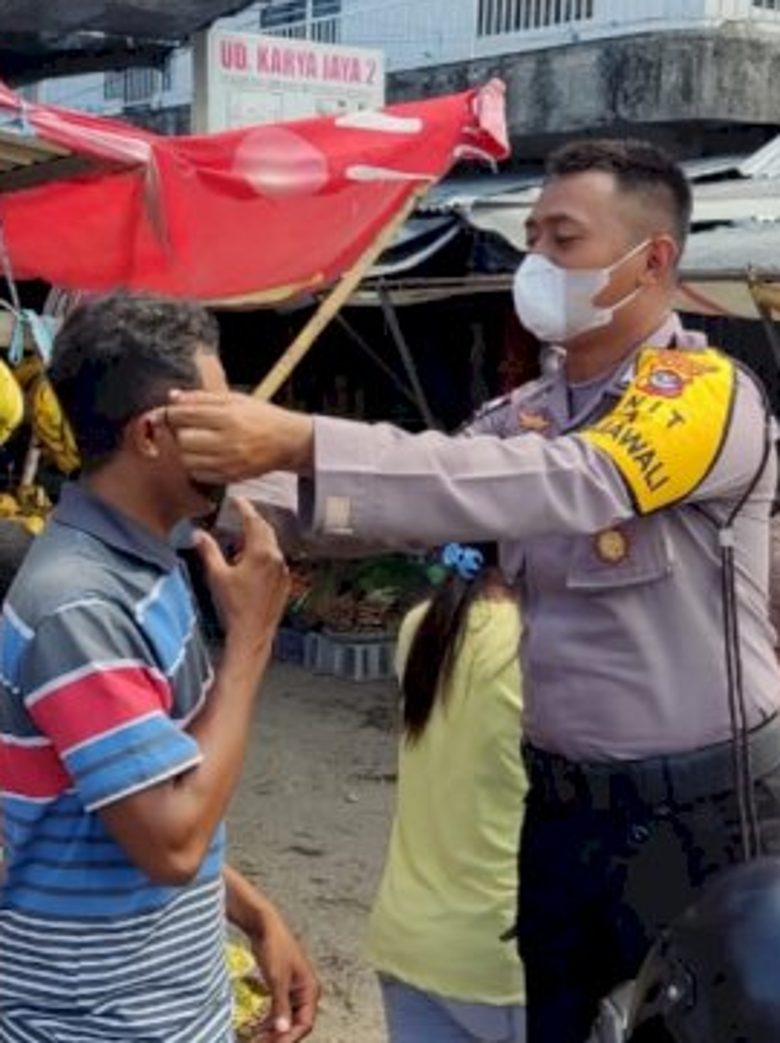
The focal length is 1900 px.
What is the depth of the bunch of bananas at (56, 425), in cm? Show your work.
Edges: (36, 379), (75, 471)
Physical size ≈ 21.3 cm
Size in the image = √((75 - 36)² + (471 - 379)²) = 100 px
Depth = focal length × physical size / size in the image = 1900 × 21.3 / 100 = 404.7 cm
